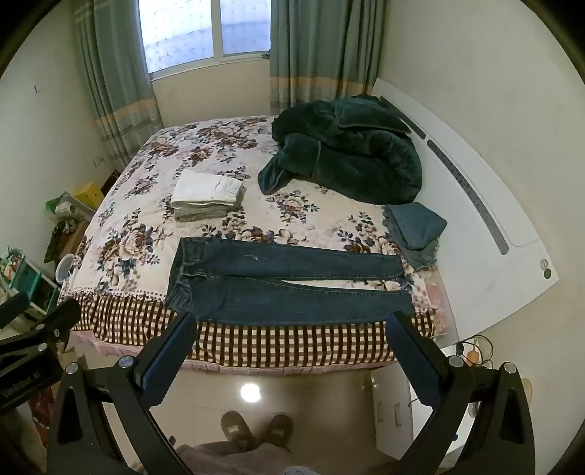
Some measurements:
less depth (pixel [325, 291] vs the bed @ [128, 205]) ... Pixel [325, 291].
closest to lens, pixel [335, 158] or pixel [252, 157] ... Pixel [335, 158].
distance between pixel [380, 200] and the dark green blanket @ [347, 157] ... 26.2 centimetres.
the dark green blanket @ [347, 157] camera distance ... 99.8 centimetres.
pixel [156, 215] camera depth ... 95.4 centimetres.
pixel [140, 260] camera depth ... 80.2 centimetres.
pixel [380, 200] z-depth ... 102.1 centimetres.
